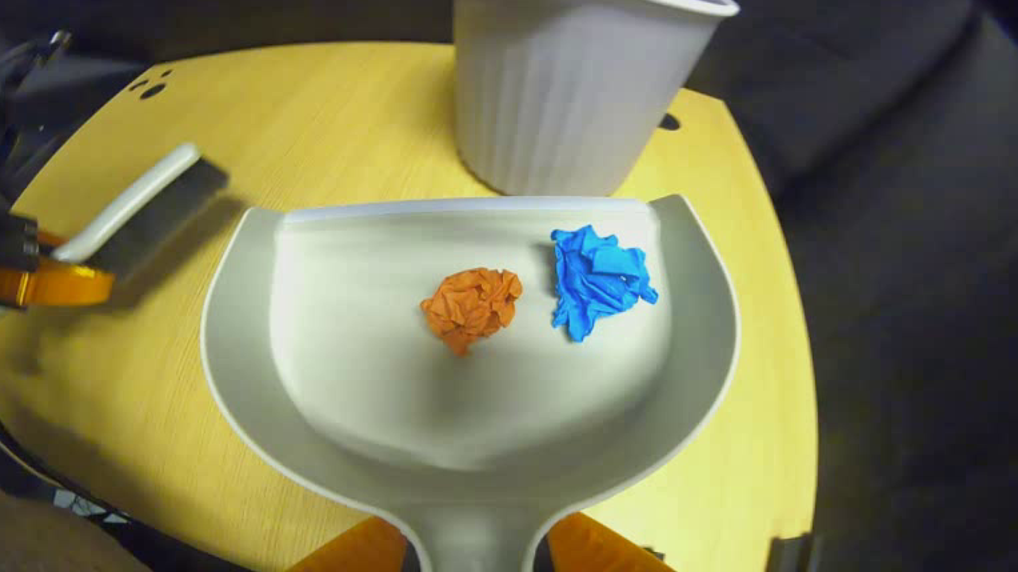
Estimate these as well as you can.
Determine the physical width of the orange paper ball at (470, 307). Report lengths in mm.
46 mm.
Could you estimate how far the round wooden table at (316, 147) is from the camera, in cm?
33.5 cm.
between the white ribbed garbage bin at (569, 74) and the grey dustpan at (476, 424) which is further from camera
The white ribbed garbage bin.
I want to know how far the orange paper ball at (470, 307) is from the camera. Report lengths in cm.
18.2 cm.
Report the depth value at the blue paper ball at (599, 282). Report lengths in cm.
17.7 cm.
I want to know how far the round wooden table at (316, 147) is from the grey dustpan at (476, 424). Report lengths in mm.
313 mm.
